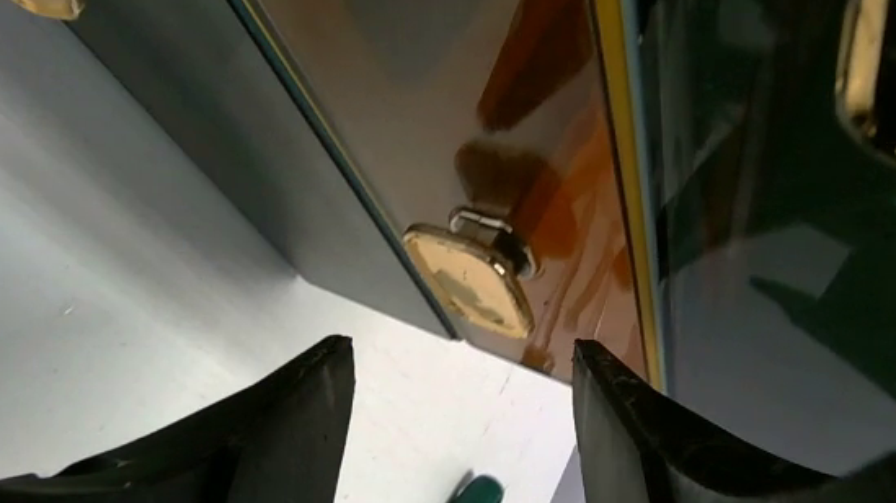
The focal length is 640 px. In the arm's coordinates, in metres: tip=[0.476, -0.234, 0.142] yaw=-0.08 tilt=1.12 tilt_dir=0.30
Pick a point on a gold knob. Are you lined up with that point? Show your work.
Gold knob: pixel (467, 278)
Going straight down, the gripper lands at: (126, 243)
Gap right in the picture: about 0.009 m
Gap up in the picture: about 0.015 m, ignoring height (the point only appears below the landing spot because of the viewpoint)
Picture right, in the arm's axes = (cos(yaw), sin(yaw)) = (cos(-0.08), sin(-0.08)) = (0.997, -0.080)
Picture up, in the arm's axes = (-sin(yaw), cos(yaw)) = (0.080, 0.997)
Move = gap right * picture right + gap up * picture up = 0.009 * (0.997, -0.080) + 0.015 * (0.080, 0.997) = (0.010, 0.014) m
Goal = tip + move = (0.476, -0.234) + (0.010, 0.014) = (0.486, -0.220) m
Distance to move = sqrt(0.010^2 + 0.014^2) = 0.017 m
Lined up (within 0.02 m)? 0.017 < 0.02, so yes
